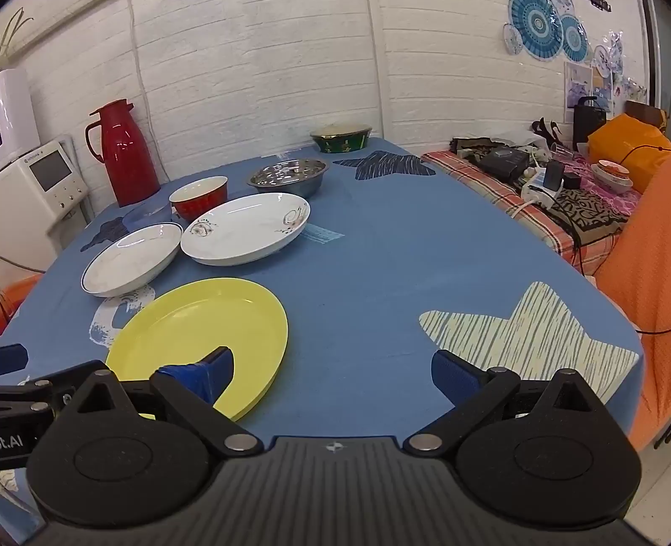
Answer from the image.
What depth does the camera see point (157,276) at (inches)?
15 in
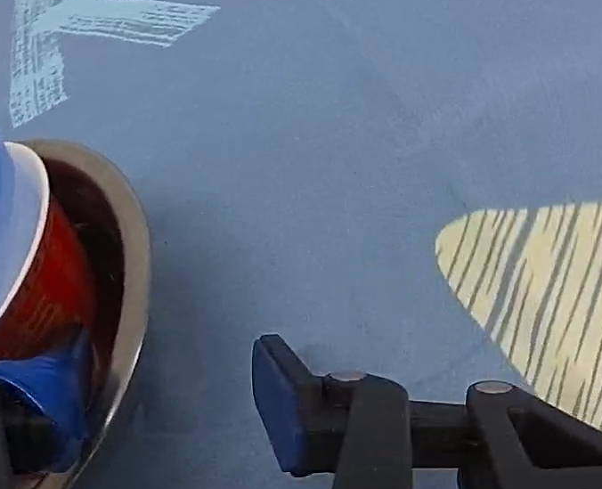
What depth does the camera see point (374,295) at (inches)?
7 in
